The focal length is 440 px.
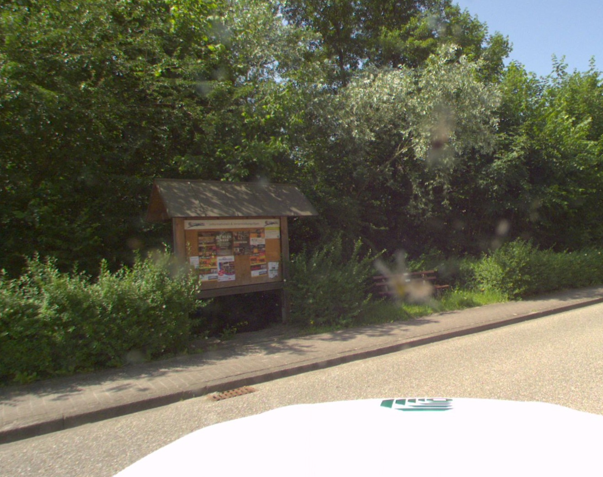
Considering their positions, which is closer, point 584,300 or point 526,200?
point 584,300

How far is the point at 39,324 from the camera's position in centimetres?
600

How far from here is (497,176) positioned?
1189cm

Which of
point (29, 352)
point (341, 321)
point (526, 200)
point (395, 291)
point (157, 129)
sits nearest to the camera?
point (29, 352)

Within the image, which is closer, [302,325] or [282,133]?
[302,325]

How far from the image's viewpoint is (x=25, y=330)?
19.6 ft

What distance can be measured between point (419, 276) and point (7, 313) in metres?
8.52

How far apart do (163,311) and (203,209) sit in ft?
5.74

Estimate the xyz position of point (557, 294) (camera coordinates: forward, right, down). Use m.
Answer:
(11.24, 7.19, 1.60)

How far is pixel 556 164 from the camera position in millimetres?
12957

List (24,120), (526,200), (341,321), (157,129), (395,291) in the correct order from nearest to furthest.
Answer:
(341,321)
(24,120)
(157,129)
(395,291)
(526,200)

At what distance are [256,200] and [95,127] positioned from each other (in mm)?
2790

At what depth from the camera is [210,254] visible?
8.26m

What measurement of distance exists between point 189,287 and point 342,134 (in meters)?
6.10

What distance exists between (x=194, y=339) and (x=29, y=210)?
3.86 metres

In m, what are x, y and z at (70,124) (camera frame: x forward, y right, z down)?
(7.98, -3.43, -1.77)

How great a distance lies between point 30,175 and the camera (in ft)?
27.0

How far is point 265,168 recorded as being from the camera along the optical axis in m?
9.64

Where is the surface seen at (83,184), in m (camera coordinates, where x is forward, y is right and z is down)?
(8.55, -3.47, -0.91)

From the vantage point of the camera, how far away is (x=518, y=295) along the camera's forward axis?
1049 cm

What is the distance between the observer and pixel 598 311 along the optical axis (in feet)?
28.9

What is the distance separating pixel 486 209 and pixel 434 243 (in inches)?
81.9

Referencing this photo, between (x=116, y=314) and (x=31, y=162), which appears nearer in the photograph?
(x=116, y=314)
